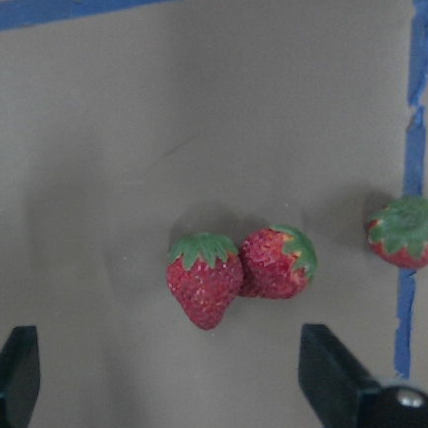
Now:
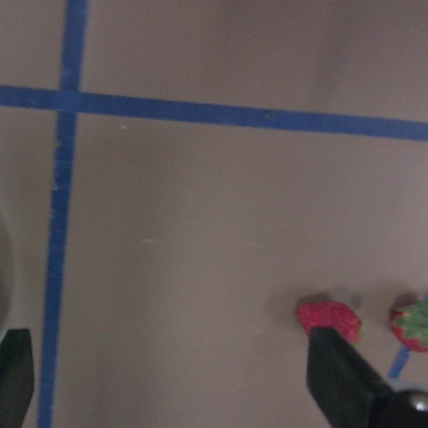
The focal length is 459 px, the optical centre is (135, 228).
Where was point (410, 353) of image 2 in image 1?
[415, 277]
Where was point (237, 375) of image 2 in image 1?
[189, 367]
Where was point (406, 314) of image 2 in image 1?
[380, 221]
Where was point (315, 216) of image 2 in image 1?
[204, 121]
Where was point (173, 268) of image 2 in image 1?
[41, 244]
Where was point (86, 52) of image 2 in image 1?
out of view
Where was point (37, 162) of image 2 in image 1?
out of view
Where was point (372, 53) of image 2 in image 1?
out of view
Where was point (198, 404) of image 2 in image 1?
[155, 419]
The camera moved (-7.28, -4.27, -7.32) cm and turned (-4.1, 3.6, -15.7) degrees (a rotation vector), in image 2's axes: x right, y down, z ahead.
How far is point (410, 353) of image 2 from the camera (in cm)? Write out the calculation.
Match in image 1: (415, 277)
Lens distortion: small
With the camera's turn undone = (415, 277) rotated by (4.1, -3.6, 15.7) degrees = (357, 310)
Disparity in x = 357 - 410 = -53 px
Pixels from centre = 357 - 135 = 222 px
Depth = (focal length * move right - pixels from centre * move ahead) / disparity = (459 * (-7.28) - 222 * (-7.32)) / (-53) = (-3341.52 - (-1625.04)) / (-53) = -1716.48 / (-53) = 32.4 cm
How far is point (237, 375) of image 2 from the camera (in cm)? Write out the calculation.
Match in image 1: (189, 367)
Lens distortion: small
With the camera's turn undone = (189, 367) rotated by (4.1, -3.6, 15.7) degrees = (125, 337)
Disparity in x = 125 - 237 = -112 px
Pixels from centre = 125 - 135 = -10 px
Depth = (focal length * move right - pixels from centre * move ahead) / disparity = (459 * (-7.28) - (-10) * (-7.32)) / (-112) = (-3341.52 - 73.2) / (-112) = -3414.72 / (-112) = 30.5 cm
